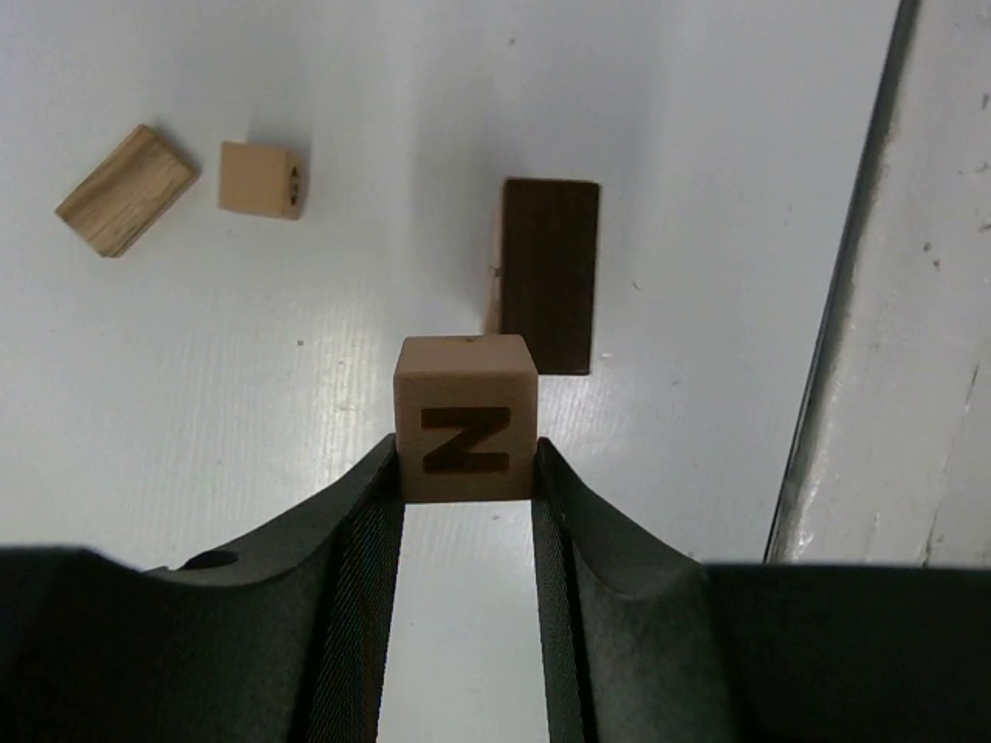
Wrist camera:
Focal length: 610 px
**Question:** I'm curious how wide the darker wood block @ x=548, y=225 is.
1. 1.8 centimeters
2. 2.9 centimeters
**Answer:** 2.

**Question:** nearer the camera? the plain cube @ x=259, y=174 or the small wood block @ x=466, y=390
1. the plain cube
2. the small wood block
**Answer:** 2.

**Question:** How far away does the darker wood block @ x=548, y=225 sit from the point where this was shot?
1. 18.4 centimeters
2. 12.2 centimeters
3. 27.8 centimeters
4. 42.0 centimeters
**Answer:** 1.

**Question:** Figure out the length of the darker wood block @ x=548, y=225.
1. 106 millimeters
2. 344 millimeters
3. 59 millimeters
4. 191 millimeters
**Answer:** 3.

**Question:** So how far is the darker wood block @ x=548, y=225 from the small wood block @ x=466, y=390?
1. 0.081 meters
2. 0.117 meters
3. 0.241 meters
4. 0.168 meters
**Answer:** 1.

